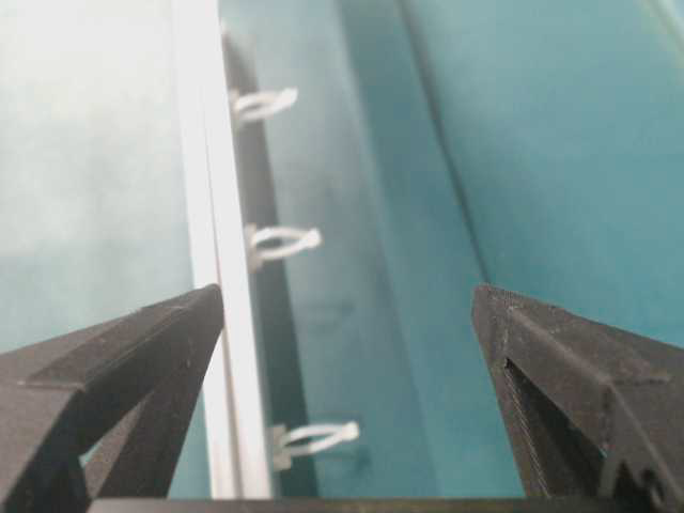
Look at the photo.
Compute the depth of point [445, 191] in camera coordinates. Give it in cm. 50.6 cm
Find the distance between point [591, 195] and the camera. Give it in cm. 50.3 cm
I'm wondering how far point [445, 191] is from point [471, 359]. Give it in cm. 13.1 cm
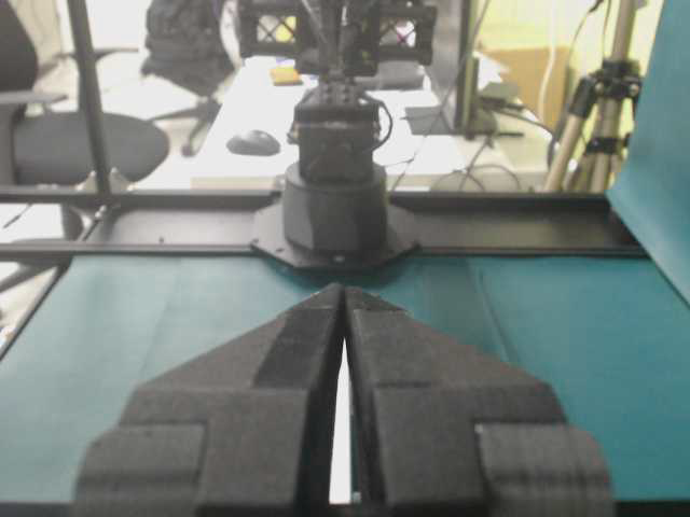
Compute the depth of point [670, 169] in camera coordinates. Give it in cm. 70.3 cm
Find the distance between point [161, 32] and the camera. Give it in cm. 249.9 cm
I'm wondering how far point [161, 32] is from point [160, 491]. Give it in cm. 264.5 cm
